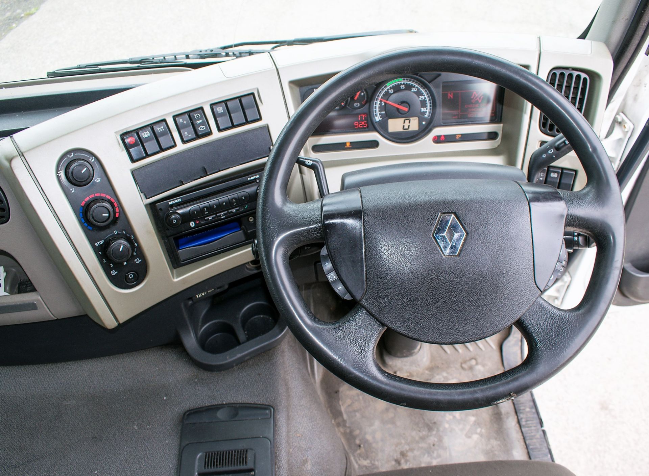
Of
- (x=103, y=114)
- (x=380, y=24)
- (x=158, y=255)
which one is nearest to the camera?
(x=103, y=114)

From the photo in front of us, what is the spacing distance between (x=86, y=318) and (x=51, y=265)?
20 cm

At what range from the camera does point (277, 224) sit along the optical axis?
30.2 inches

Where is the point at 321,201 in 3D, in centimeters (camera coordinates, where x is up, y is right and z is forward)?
(6, -1, 80)

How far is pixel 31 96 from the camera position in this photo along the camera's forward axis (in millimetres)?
1093

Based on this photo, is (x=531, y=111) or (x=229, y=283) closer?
(x=531, y=111)

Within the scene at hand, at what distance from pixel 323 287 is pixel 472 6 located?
106 cm

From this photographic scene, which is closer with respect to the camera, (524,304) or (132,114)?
(524,304)

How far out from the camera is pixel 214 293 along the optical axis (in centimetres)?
139

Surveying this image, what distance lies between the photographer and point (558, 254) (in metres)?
0.76

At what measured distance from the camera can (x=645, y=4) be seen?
1.08 m

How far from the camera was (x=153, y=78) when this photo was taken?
113 cm

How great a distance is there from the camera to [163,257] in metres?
1.14

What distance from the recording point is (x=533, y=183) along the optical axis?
85 cm

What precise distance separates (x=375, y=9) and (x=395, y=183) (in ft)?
2.69

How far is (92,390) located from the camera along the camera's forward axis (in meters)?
1.39

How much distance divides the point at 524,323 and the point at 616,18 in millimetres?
865

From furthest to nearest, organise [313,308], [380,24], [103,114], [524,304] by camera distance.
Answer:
[313,308], [380,24], [103,114], [524,304]

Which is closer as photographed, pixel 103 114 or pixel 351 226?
pixel 351 226

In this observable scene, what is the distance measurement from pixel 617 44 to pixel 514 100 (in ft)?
0.90

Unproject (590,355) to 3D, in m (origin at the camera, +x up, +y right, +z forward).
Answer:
(-0.46, 1.04, 1.77)

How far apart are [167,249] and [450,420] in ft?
3.59

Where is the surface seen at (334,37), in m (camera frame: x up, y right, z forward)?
(0.54, 0.03, 1.23)
